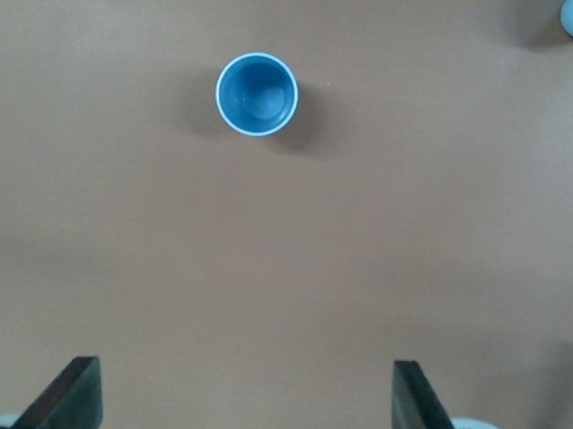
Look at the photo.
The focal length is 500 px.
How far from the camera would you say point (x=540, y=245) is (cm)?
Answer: roughly 60.0 cm
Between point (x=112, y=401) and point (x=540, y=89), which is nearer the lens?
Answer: point (x=540, y=89)
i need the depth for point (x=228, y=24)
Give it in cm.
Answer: roughly 56.0 cm
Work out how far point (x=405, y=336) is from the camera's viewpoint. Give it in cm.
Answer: roughly 62.8 cm
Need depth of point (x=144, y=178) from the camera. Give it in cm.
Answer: roughly 59.9 cm
